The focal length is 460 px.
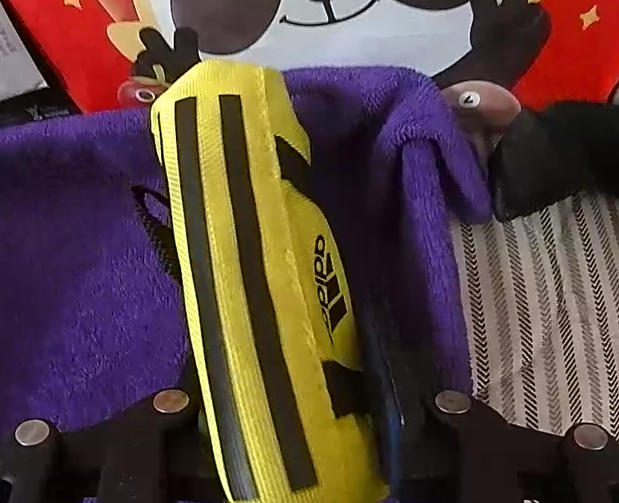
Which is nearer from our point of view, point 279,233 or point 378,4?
point 279,233

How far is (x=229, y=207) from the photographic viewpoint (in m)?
0.080

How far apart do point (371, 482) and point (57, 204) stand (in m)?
0.166

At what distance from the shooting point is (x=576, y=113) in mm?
145

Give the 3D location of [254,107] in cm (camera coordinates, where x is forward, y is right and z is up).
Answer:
(8.6, -1.1, 2.8)

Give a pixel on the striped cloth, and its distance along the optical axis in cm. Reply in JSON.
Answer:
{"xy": [599, 325], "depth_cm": 13.8}

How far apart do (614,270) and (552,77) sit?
0.075 meters

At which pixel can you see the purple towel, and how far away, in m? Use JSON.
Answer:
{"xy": [40, 250], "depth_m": 0.170}

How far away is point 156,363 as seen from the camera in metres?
0.147

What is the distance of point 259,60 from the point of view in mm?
138

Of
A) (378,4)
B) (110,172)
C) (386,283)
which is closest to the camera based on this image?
(378,4)

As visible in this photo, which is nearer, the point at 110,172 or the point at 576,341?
the point at 576,341

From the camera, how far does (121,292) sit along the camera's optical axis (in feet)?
0.519

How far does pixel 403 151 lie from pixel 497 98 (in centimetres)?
5.0

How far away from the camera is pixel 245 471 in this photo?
6.8 centimetres

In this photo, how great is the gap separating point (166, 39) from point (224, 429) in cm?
12.1

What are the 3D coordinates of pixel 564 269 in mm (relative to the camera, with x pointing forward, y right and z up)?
(149, 92, -9)

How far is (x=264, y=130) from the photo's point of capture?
0.280 feet

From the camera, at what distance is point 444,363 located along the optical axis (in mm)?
108
